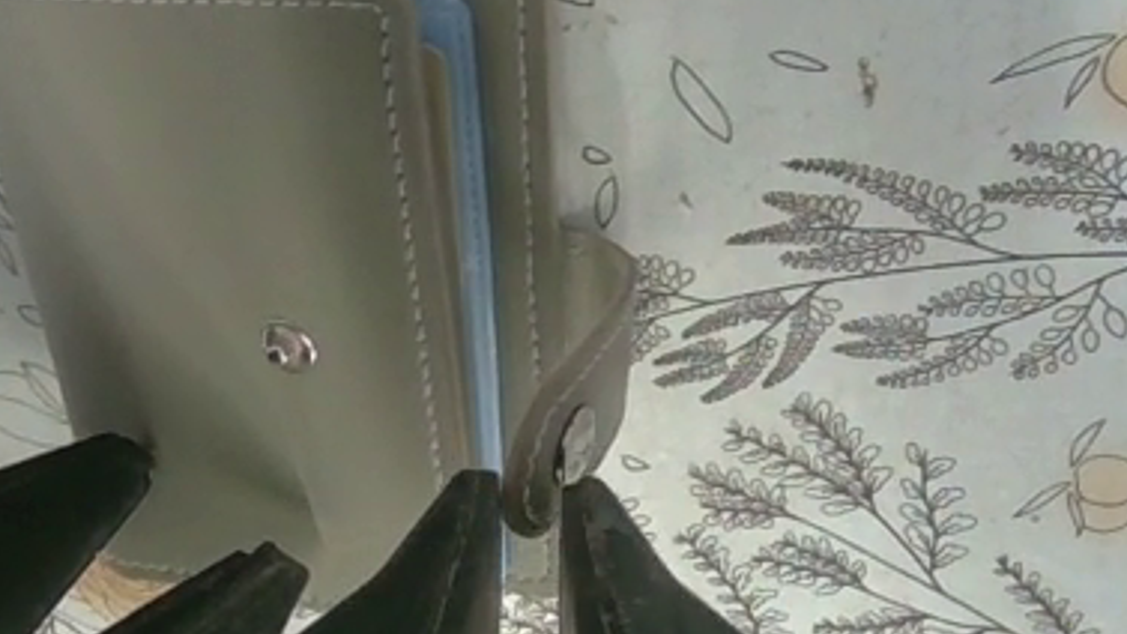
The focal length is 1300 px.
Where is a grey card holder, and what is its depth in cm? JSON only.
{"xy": [246, 177], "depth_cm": 16.6}
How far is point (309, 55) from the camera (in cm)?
15.3
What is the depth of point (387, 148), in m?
0.157
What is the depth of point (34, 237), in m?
0.186
